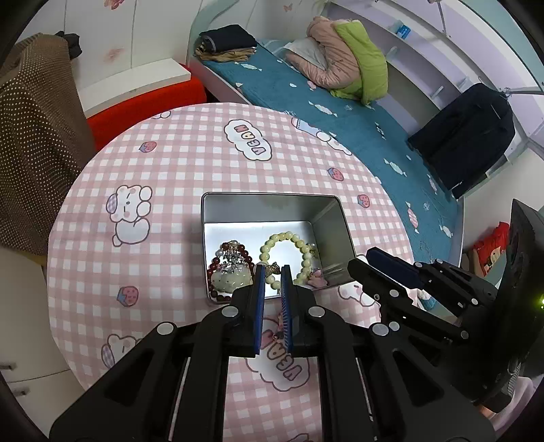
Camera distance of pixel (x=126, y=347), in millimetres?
Roughly 141 millimetres from the viewpoint.
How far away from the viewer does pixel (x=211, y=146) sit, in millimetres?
Roughly 282 millimetres.
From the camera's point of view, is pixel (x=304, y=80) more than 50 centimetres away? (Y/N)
Y
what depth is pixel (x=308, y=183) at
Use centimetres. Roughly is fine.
About 31 centimetres.
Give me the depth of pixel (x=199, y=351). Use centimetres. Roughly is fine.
It's roughly 5 centimetres from the lens.
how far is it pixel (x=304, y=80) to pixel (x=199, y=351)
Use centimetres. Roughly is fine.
Just about 140 centimetres.
